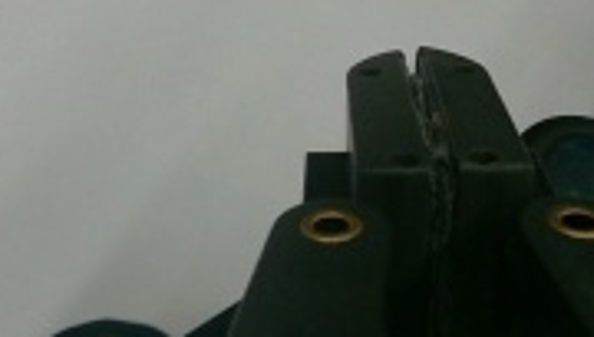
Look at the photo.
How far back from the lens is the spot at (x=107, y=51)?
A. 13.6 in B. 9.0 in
B
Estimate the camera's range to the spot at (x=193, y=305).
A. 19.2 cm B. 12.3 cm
A
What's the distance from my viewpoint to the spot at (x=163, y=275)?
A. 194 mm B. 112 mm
A
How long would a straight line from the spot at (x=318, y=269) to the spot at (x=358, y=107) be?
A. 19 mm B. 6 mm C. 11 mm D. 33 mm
D
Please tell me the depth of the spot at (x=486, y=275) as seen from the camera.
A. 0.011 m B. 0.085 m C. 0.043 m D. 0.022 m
B
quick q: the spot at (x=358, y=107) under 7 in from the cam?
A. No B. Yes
B
